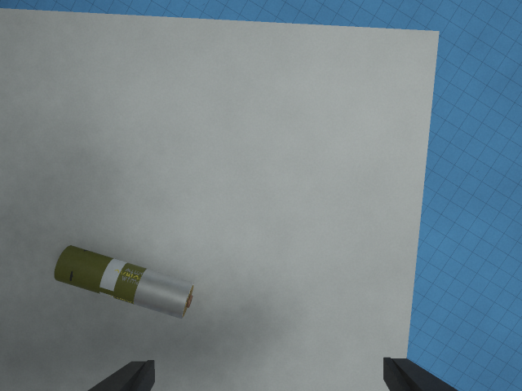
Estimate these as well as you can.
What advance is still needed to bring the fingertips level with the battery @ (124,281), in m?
0.078 m
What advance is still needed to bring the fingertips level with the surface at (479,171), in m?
0.091 m
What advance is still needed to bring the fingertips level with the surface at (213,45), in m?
0.090 m
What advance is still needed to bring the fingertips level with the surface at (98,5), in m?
0.090 m
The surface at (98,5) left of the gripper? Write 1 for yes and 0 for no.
1
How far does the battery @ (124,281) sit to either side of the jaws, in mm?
left: 68 mm
